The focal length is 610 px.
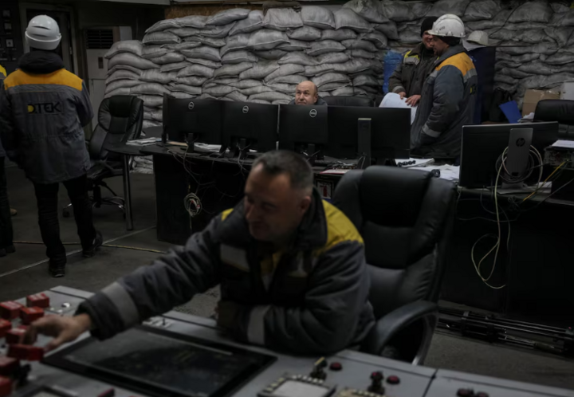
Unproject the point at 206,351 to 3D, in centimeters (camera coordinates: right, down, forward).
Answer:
(-20, 38, 150)

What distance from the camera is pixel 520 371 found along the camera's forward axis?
2.79m

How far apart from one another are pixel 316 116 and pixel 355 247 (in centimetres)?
224

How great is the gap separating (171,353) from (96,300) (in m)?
0.23

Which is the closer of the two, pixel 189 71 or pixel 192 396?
pixel 192 396

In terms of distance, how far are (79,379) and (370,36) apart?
5400 mm

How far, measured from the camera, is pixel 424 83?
4.32 meters

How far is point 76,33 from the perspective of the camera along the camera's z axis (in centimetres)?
827

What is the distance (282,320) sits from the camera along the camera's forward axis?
1555 mm

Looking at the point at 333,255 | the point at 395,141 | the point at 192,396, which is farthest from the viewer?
the point at 395,141

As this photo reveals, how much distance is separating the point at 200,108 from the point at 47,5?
15.5 feet

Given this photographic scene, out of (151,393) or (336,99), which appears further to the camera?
(336,99)

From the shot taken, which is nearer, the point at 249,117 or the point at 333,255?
the point at 333,255

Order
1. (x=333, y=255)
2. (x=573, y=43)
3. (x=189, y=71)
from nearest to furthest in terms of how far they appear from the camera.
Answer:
(x=333, y=255) < (x=573, y=43) < (x=189, y=71)

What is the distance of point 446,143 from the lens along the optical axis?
426cm

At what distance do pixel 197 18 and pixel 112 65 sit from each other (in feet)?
4.16

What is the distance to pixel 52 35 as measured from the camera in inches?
150

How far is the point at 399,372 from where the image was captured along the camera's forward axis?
1.41 meters

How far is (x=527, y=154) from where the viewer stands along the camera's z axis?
3145 millimetres

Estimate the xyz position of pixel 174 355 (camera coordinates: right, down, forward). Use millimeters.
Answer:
(-274, 381, 1473)

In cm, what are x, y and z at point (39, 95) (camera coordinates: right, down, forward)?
(-155, -64, 378)

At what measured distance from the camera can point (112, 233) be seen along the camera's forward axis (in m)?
4.98

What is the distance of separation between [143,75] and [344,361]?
6100 millimetres
